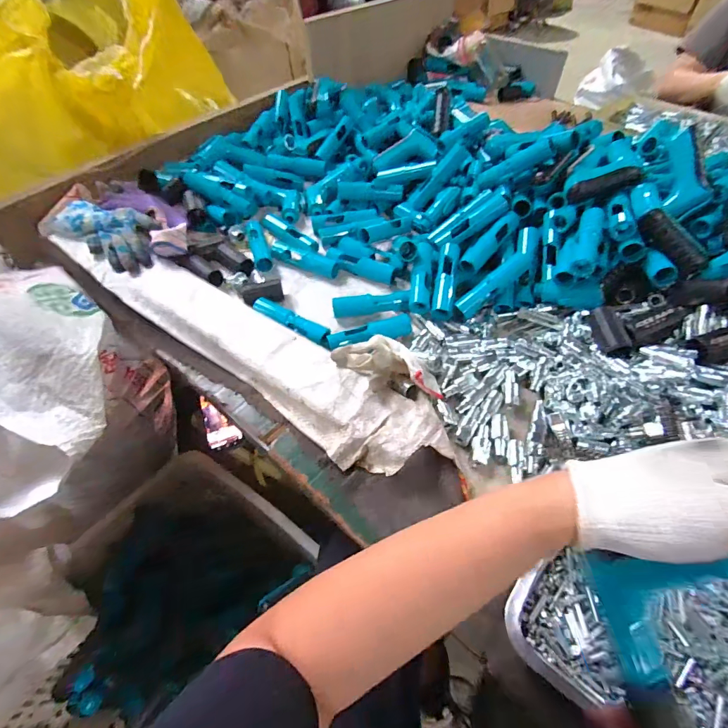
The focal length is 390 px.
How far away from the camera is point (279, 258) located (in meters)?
0.670

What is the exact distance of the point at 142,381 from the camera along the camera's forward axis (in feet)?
2.111

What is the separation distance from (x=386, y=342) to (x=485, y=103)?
97.3cm

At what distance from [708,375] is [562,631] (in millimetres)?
331

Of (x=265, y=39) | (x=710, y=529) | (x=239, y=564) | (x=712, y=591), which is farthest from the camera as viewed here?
(x=265, y=39)

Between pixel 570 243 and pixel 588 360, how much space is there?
17.8cm

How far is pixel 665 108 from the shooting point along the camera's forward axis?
3.006 feet

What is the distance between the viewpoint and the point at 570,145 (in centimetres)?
58.7

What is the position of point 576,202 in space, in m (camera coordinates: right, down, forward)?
(0.312, -0.237, 0.577)

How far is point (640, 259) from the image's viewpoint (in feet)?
1.767

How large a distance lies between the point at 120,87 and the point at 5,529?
0.779m

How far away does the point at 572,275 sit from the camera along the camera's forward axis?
0.533m

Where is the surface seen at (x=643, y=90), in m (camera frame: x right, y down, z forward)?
(0.975, -0.955, 1.375)

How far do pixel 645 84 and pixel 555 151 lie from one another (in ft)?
4.117

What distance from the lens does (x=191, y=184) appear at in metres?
0.717

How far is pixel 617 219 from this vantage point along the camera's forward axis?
54.0 cm

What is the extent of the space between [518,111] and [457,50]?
237mm

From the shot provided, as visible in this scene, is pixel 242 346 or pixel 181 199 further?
pixel 181 199

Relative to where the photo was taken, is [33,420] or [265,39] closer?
[33,420]

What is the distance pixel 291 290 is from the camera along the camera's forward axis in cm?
63.6

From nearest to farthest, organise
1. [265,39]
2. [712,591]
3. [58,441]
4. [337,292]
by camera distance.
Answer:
[712,591], [58,441], [337,292], [265,39]

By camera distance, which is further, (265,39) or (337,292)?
(265,39)

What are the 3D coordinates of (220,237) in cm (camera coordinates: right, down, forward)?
(-25.2, -22.1, 69.0)
